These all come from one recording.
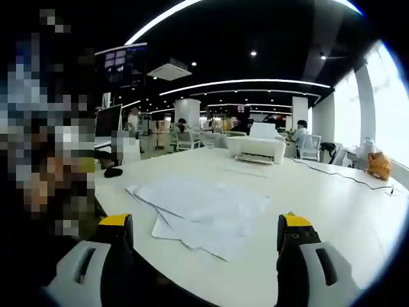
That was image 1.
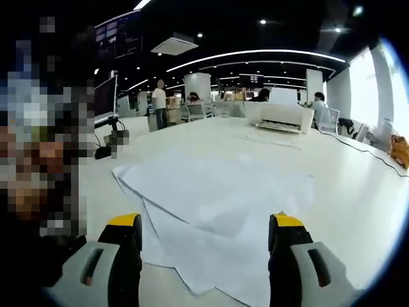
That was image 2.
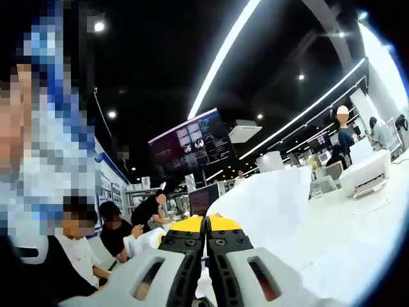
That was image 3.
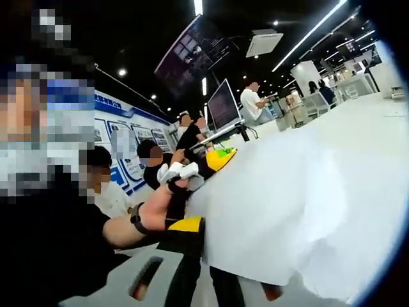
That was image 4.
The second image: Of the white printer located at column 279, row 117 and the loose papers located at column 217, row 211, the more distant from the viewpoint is the white printer.
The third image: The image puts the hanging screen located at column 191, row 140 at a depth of 89 centimetres.
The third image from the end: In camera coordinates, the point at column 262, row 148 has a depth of 41 centimetres.
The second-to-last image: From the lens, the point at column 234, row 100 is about 272 centimetres away.
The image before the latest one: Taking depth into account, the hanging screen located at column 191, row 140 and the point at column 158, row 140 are 27 centimetres apart.
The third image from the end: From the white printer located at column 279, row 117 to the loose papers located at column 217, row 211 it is 71 centimetres.
